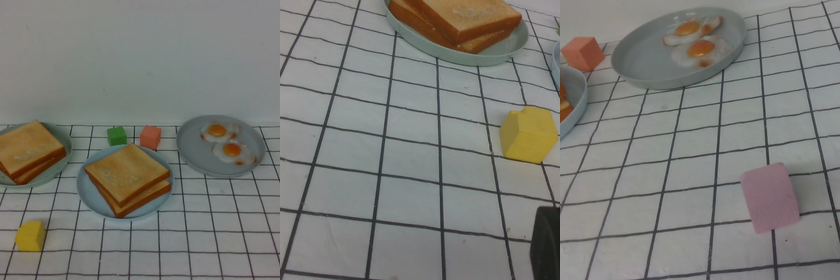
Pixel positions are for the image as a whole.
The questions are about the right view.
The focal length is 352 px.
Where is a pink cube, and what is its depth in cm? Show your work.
Location: (770, 197)
Endpoints: (761, 167), (779, 228)
Size in pixels = √((779 − 761)² + (228 − 167)²) = 64 px
Actual size ≈ 4.8 cm
Distance = focal length × actual size ÷ size in pixels = 352 × 4.8 ÷ 64 = 26.4 cm
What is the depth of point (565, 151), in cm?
39.5
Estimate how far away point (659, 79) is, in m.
0.463
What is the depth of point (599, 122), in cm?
42.0
